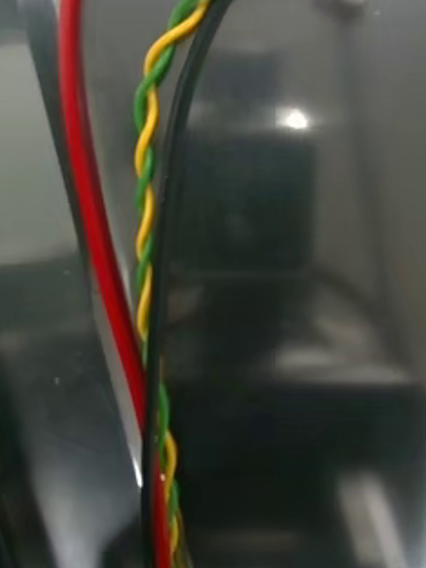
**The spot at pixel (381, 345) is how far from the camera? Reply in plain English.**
Roughly 3.9 inches.

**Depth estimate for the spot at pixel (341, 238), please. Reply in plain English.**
It's 3.9 inches away.

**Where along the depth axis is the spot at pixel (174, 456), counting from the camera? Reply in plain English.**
About 4.1 inches.

